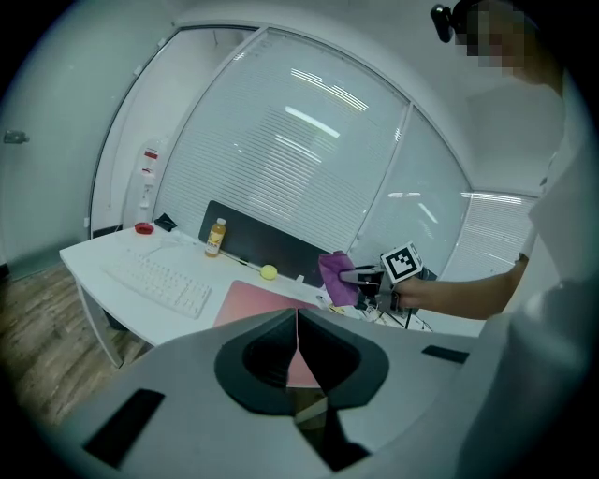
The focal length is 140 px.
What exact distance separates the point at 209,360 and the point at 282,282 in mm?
745

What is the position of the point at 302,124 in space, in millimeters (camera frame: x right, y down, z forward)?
(32, -642, 659)

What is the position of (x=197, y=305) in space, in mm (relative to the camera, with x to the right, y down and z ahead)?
(-286, 187, 335)

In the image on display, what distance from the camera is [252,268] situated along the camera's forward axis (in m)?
0.75

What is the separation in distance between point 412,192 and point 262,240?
1.08m

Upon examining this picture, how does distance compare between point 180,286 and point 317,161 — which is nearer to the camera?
point 180,286

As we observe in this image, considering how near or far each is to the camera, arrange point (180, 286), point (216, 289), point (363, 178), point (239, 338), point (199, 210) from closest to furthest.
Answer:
point (239, 338), point (180, 286), point (216, 289), point (199, 210), point (363, 178)

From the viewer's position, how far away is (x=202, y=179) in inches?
25.86

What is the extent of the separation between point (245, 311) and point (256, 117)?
938 millimetres

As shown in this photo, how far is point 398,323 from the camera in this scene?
2.817ft

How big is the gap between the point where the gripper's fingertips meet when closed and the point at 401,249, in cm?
25.5

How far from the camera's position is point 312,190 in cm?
75.4

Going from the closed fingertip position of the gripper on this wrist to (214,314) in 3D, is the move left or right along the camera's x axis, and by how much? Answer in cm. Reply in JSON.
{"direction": "left", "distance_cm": 25.8}

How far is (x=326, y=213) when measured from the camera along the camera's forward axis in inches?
31.30

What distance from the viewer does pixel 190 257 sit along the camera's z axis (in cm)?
54.9

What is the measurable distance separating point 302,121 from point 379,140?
504 millimetres

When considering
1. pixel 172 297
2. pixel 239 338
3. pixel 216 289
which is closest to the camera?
pixel 239 338

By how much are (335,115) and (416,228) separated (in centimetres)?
97.9

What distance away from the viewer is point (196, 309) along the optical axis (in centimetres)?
32.3

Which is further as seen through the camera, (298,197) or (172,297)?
(298,197)

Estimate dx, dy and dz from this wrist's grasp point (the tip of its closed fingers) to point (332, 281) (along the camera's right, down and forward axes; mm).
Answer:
(90, 59, 264)

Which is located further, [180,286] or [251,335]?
[180,286]

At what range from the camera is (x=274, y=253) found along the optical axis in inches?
30.56

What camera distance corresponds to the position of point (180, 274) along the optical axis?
386 mm

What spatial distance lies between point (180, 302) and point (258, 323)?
0.39 m

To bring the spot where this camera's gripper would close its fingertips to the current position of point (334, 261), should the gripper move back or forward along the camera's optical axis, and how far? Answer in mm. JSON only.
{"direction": "forward", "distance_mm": 269}

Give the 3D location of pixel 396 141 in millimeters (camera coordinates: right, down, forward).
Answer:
(680, -677, 736)
